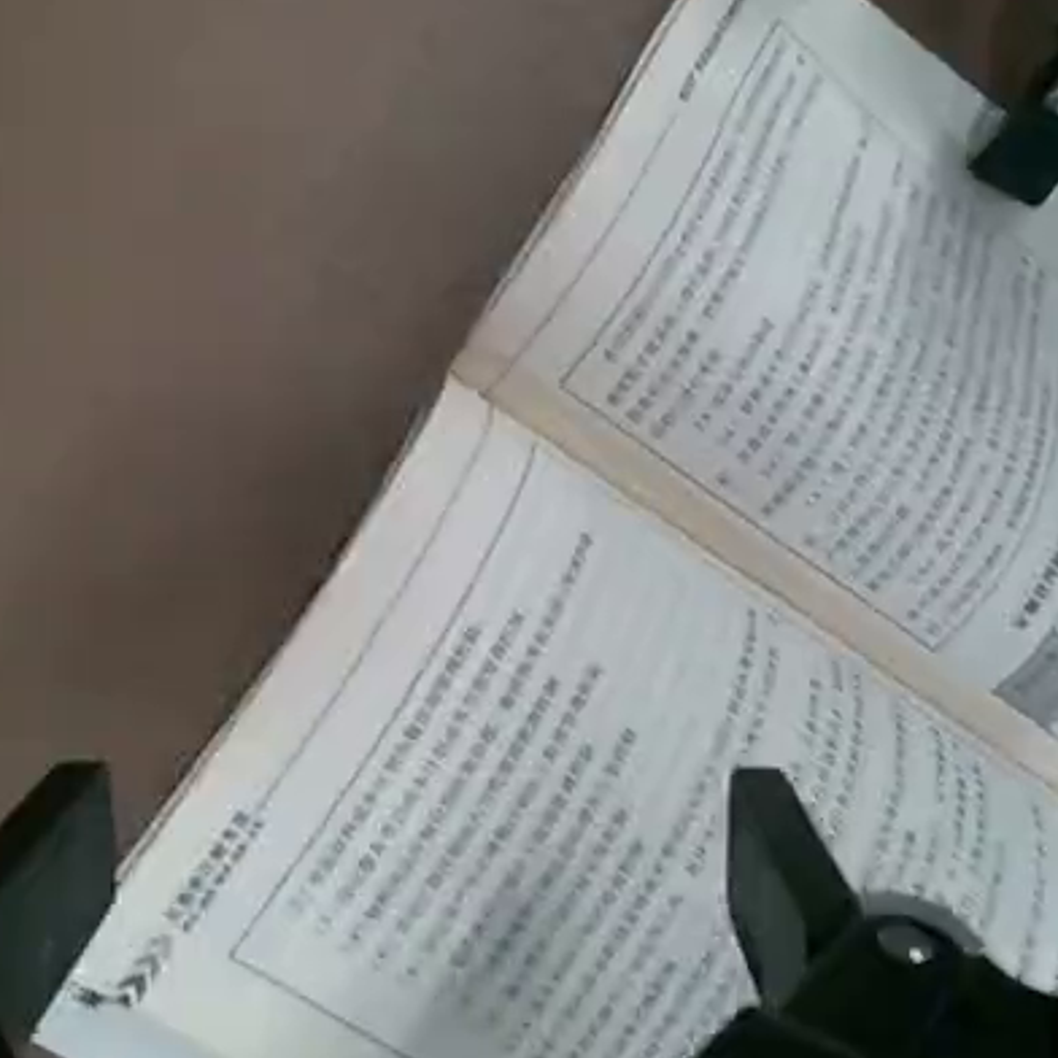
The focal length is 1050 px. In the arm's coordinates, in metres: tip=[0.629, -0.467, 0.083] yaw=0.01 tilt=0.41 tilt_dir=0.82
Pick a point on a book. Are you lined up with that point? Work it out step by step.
Book: pixel (851, 470)
Where the gripper would land: (373, 748)
Error right in the image ~ 0.118 m
Error up in the image ~ 0.060 m
Image right, in the arm's axes = (cos(yaw), sin(yaw)) = (cos(0.01), sin(0.01)) = (1.000, 0.010)
Image up, in the arm's axes = (-sin(yaw), cos(yaw)) = (-0.010, 1.000)
Move = error right * image right + error up * image up = 0.118 * (1.000, 0.010) + 0.060 * (-0.010, 1.000) = (0.117, 0.061) m
Goal = tip + move = (0.629, -0.467) + (0.117, 0.061) = (0.746, -0.406) m
Distance to move = sqrt(0.117**2 + 0.061**2) = 0.132 m
Lined up (within 0.02 m)? 0.132 >= 0.02, so no
